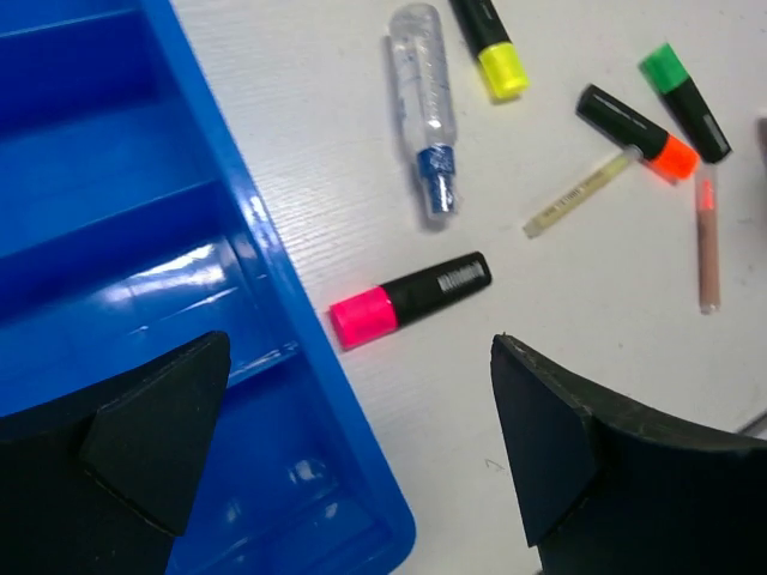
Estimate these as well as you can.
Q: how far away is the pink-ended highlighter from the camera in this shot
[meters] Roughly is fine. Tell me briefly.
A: 0.26 meters or so.
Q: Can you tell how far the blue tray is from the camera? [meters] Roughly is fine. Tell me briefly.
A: Estimated at 0.23 meters.
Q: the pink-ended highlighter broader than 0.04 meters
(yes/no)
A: no
